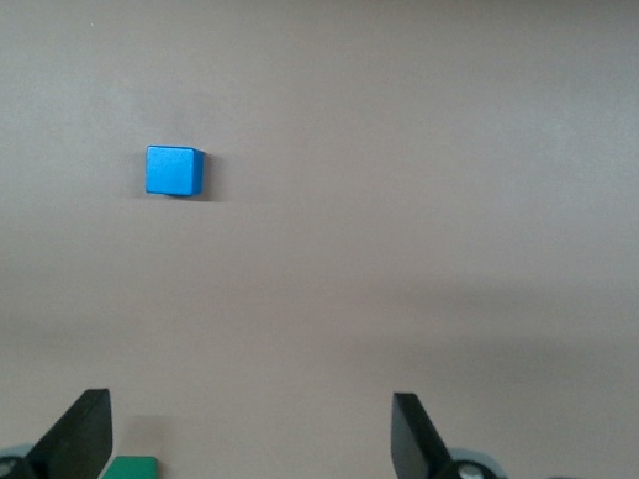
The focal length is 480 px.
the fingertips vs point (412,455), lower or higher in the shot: higher
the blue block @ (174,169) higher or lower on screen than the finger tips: higher
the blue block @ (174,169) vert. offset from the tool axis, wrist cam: 8.3 cm up
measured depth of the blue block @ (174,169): 49.1 cm
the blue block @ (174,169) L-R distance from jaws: 10.3 cm left
